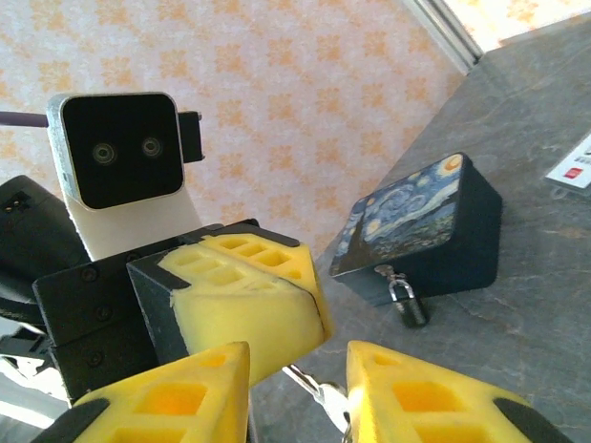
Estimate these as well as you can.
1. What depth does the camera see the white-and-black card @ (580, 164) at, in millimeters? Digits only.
344
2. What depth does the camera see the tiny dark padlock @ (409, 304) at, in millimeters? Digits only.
389
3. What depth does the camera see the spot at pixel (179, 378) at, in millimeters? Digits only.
72
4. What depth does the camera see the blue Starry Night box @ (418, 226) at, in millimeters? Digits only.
371
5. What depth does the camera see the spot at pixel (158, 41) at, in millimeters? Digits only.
625
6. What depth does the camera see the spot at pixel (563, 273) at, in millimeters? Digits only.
305
